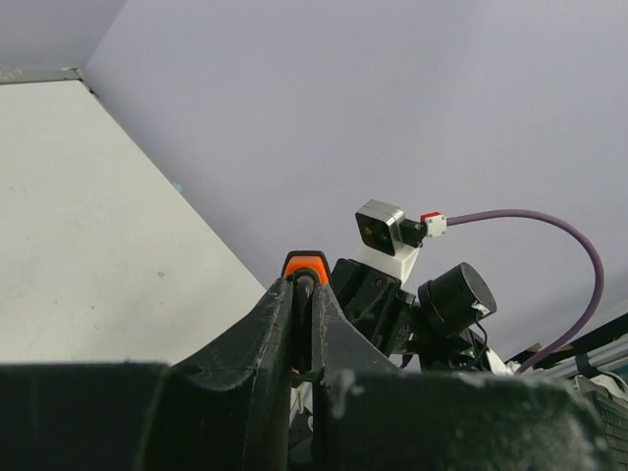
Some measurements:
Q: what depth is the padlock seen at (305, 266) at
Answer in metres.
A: 0.162m.
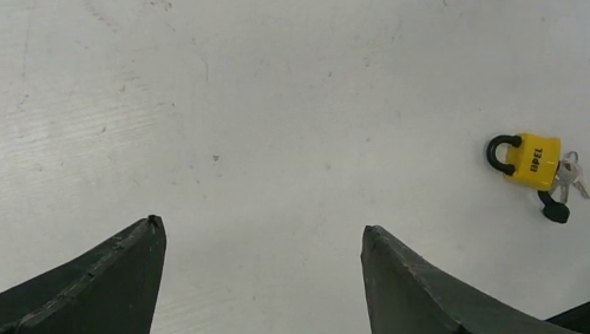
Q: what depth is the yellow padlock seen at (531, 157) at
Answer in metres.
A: 0.464m.
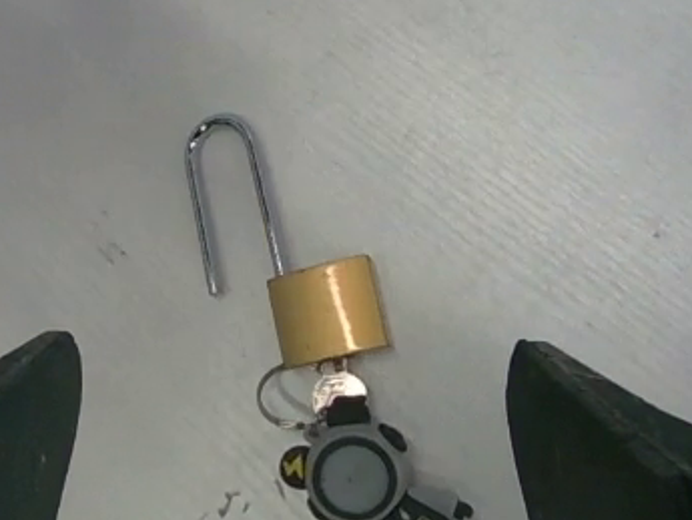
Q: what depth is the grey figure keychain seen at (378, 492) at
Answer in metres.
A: 0.225m.
